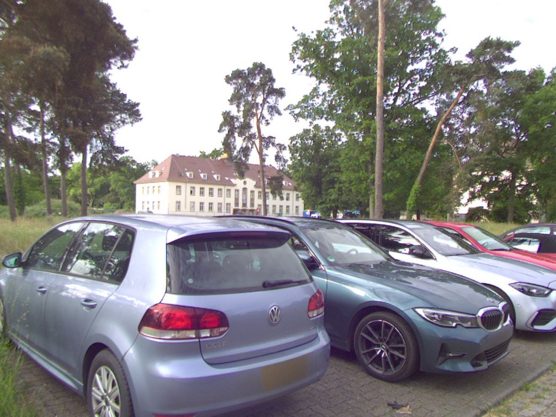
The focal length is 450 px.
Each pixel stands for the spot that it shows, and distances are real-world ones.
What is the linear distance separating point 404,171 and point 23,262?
179 feet

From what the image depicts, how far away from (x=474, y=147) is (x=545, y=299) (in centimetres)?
4636

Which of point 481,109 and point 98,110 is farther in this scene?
point 481,109

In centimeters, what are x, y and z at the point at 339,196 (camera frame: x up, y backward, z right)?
(191, -7678, 1011)

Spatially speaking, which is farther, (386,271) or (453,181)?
(453,181)

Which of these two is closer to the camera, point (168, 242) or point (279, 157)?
point (168, 242)

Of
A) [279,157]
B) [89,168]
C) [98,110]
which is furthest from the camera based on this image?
[279,157]

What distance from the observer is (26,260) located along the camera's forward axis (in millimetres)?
4155

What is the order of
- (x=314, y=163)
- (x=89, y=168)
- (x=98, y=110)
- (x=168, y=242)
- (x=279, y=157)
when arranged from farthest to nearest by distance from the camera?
(x=314, y=163) > (x=279, y=157) > (x=89, y=168) > (x=98, y=110) > (x=168, y=242)

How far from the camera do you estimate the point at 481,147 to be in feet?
164

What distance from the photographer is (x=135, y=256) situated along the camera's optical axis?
2.95 metres

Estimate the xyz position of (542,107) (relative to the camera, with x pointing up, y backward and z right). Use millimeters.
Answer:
(11106, -55231, 30202)

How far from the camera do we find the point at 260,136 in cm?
6116

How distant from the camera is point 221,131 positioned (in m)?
59.7

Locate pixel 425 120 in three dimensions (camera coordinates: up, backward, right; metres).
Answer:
(10.38, -57.66, 17.90)

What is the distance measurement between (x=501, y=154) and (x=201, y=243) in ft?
196

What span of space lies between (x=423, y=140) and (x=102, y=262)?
55.2 meters

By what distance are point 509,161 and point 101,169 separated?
45845mm

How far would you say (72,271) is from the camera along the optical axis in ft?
11.0

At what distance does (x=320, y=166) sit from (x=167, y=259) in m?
75.6

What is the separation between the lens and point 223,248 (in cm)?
298

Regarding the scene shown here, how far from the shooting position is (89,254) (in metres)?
3.45

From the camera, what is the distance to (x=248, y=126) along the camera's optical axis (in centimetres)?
6221
